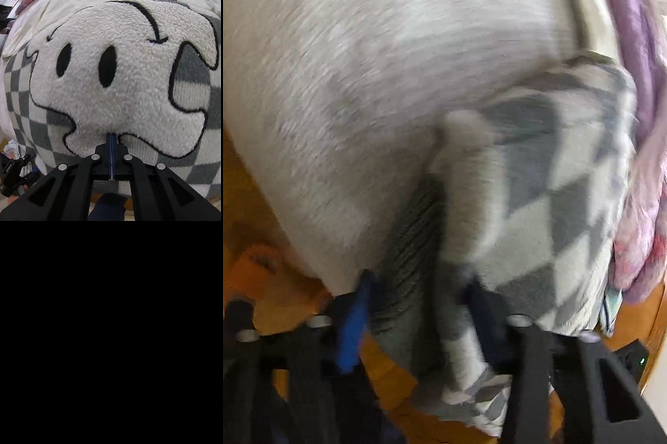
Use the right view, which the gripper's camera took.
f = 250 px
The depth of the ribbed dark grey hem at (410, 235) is 108 mm.
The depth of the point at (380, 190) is 107 mm.
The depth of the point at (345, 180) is 97 mm.
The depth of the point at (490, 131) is 94 mm.
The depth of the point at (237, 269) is 422 mm.
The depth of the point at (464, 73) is 113 mm.
